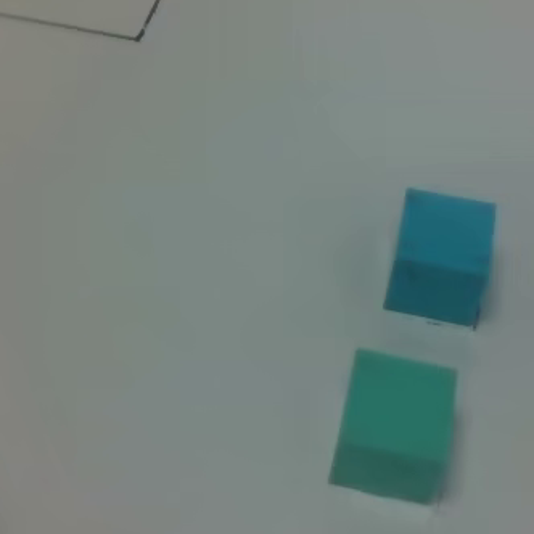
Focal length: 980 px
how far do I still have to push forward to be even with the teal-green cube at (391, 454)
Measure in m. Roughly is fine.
Roughly 0.19 m ahead of the tips.
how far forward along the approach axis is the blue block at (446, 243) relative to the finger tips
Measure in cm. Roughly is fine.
About 27 cm, forward only.
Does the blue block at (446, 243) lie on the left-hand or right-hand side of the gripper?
The answer is right.
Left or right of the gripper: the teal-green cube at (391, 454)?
My answer: right.
